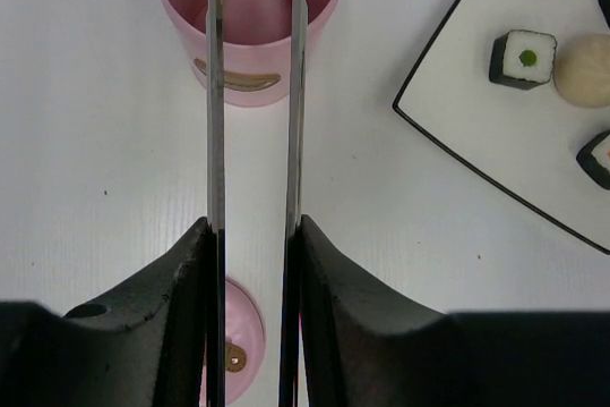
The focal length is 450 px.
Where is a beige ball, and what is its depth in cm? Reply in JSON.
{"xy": [583, 68], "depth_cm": 34.8}
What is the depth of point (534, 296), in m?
0.371
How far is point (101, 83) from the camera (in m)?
0.379
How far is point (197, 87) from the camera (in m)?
0.379
